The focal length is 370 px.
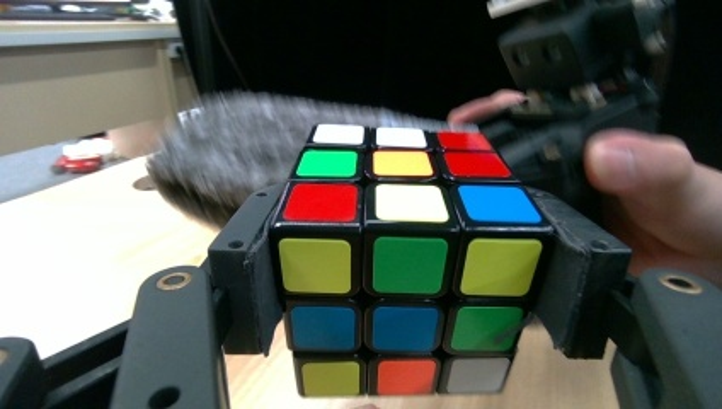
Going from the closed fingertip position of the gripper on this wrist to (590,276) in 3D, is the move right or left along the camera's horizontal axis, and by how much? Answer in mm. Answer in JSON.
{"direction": "right", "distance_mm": 30}

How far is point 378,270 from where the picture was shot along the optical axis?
0.08 meters

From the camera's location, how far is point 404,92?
1221 mm

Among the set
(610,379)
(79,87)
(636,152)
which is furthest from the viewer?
(79,87)

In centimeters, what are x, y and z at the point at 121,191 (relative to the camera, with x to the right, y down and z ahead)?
(-27.9, -1.5, 43.0)

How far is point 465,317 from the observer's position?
0.08 m

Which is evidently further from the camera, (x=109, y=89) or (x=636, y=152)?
(x=109, y=89)

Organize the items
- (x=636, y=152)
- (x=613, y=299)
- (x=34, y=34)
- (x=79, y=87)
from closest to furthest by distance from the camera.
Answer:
(x=613, y=299) < (x=636, y=152) < (x=34, y=34) < (x=79, y=87)

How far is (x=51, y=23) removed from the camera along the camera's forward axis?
1.32 m

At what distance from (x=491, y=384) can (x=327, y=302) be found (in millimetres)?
50

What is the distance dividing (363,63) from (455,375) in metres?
1.26

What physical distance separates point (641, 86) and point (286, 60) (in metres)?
1.34

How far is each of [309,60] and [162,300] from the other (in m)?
1.38

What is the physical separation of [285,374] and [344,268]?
0.618 ft

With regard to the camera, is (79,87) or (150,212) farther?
(79,87)

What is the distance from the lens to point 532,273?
0.08 metres

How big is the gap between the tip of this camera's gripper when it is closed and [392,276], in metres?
0.04

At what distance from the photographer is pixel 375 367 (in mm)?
93

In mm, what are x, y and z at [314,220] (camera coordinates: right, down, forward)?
(-9, 3, 75)

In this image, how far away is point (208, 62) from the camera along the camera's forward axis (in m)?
1.41

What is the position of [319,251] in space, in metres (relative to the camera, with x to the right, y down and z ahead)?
(-0.008, 0.010, 0.076)

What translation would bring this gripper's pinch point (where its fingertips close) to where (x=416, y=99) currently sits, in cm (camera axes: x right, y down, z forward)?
(17.3, -34.5, 109.9)

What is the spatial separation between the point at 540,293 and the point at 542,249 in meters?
0.01

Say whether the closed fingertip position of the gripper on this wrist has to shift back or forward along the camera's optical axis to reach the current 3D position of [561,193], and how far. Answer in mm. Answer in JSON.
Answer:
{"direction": "forward", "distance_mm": 33}

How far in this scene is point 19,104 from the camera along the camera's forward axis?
49.66 inches

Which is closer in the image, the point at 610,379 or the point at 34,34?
the point at 610,379

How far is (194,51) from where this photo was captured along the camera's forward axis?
4.689 ft
